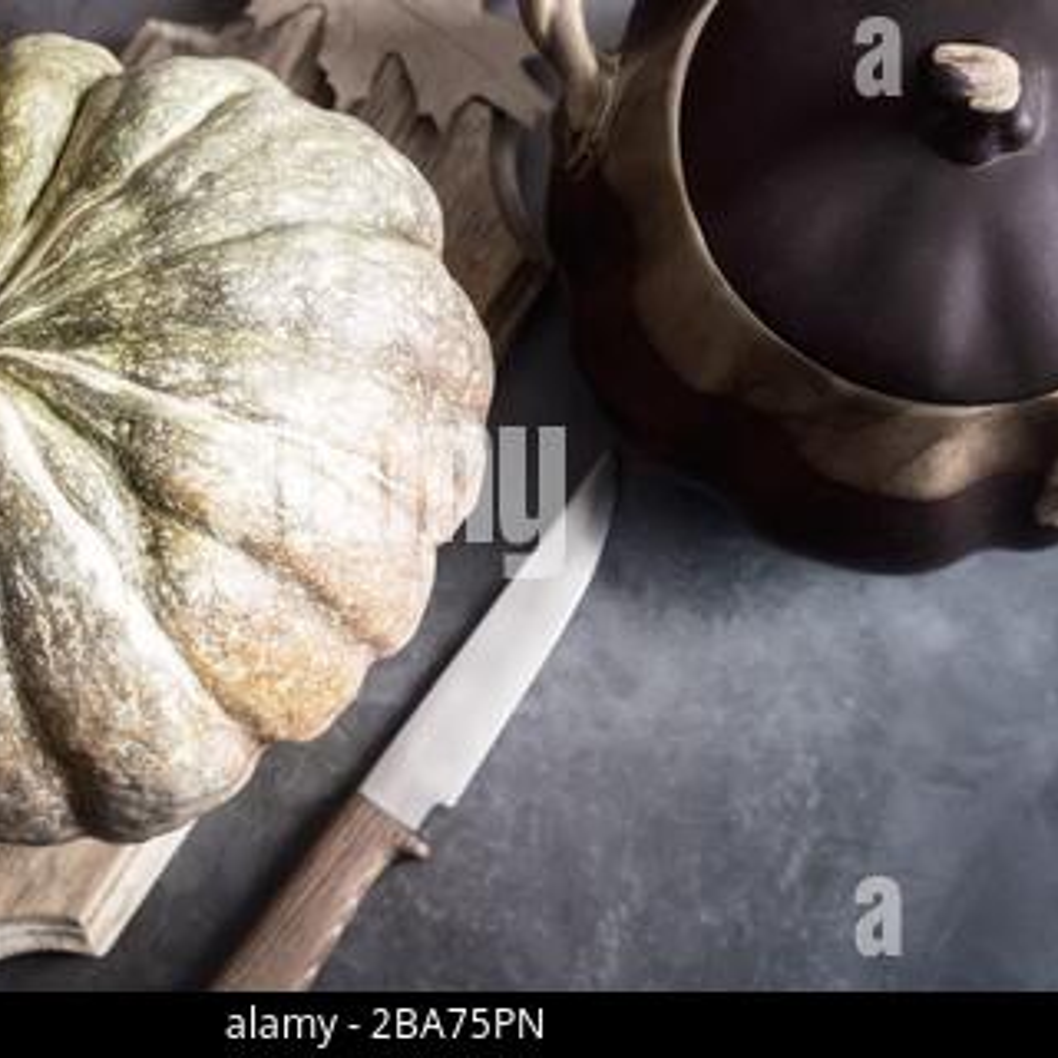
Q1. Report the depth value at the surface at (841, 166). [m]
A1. 0.75 metres

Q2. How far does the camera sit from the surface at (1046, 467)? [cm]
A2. 79 centimetres

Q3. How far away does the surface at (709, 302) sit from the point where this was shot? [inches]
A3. 31 inches

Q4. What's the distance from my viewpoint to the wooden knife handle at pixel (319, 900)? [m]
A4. 0.88 metres

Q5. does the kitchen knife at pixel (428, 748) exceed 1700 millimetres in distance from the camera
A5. no

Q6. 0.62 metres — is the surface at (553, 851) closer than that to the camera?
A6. no

